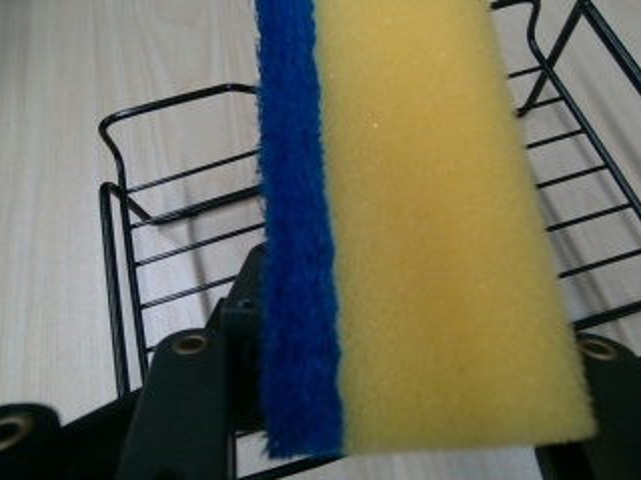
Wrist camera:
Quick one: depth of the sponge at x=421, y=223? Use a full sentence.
The sponge at x=421, y=223 sits 2.5 inches from the camera.
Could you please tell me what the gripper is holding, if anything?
A yellow and blue sponge
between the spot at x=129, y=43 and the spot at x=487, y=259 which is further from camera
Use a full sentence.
Of the spot at x=129, y=43 and the spot at x=487, y=259, the one farther from the camera is the spot at x=129, y=43.
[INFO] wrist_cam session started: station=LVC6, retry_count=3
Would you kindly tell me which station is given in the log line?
Station LVC6
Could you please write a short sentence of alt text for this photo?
A yellow and blue sponge is held by a black gripper above a black wire rack on a pale wood-grain surface.
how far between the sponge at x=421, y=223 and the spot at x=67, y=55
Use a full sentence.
The actual distance between the sponge at x=421, y=223 and the spot at x=67, y=55 is close to 11.7 inches.
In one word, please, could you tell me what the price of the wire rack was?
Unknown
